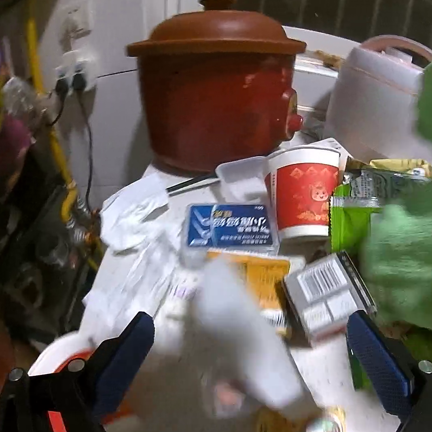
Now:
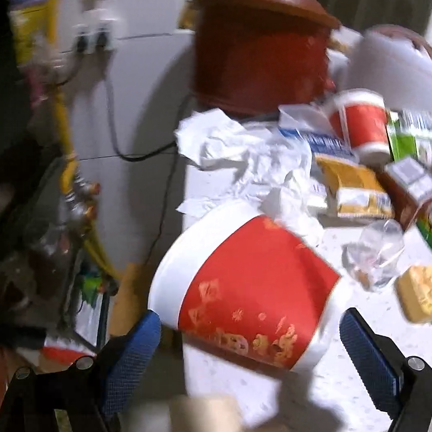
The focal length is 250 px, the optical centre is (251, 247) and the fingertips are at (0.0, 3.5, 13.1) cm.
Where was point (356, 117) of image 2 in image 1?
[285, 187]
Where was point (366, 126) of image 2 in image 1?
[295, 201]
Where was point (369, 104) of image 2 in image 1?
[309, 164]
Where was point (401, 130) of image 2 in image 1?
[351, 200]
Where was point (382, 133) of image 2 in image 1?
[318, 209]
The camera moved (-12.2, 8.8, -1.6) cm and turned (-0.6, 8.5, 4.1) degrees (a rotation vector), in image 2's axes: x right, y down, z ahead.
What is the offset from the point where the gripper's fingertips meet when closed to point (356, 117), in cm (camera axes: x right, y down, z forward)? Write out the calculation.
Match in image 1: (285, 187)
Lens distortion: too large to triangulate
Depth by eye ≈ 23.6 cm
Right of the camera ≈ 11.8 cm
Down from the camera ≈ -14.6 cm
From the fingertips = (right, down, depth) − fingertips = (11.8, -14.6, 23.6) − (0.0, 3.5, 13.1) = (11.8, -18.1, 10.5) cm
Between the fingers? no
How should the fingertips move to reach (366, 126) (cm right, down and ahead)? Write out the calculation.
Match in image 1: (295, 201)
Lens distortion: too large to triangulate
Depth by eye ≈ 23.2 cm
Right of the camera ≈ 12.8 cm
Down from the camera ≈ -13.4 cm
From the fingertips = (right, down, depth) − fingertips = (12.8, -13.4, 23.2) − (0.0, 3.5, 13.1) = (12.8, -16.9, 10.1) cm
Between the fingers? no
